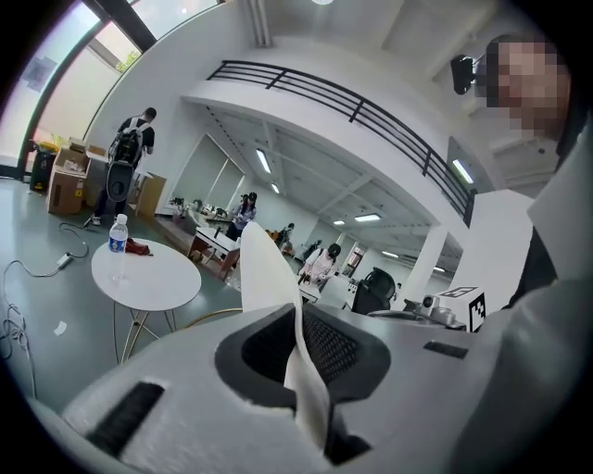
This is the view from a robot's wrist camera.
Find the depth of point (215, 139). Roughly is fine.
Answer: Approximately 3.2 metres.
Of point (249, 139) and point (286, 166), which lies nearer to the camera?
Answer: Point (249, 139).
What is the distance between the camera and point (423, 280)? Roughly is fine.
Answer: Approximately 1.7 metres.
In this picture, how far from the camera is point (371, 129)? Roughly is fine.
Answer: Approximately 1.7 metres.
Estimate the distance between the camera and point (195, 178). Roughly is fine.
Answer: Approximately 3.4 metres.
What is the Euclidean distance between point (215, 139) and point (191, 182)? Roughly is fine.
Answer: Approximately 1.4 metres.
Please report the distance between the lens and point (191, 182). Roughly is fine.
Answer: Approximately 3.4 metres.
